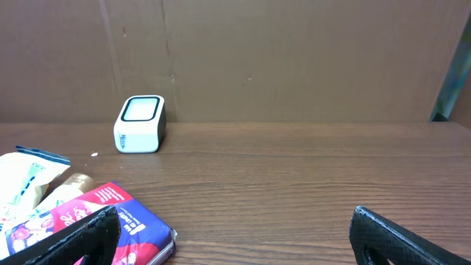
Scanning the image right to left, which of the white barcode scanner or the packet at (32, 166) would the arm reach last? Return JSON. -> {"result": "the packet"}
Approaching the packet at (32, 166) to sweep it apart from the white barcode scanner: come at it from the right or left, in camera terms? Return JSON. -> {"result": "right"}
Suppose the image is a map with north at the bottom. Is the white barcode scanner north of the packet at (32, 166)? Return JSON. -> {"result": "no"}
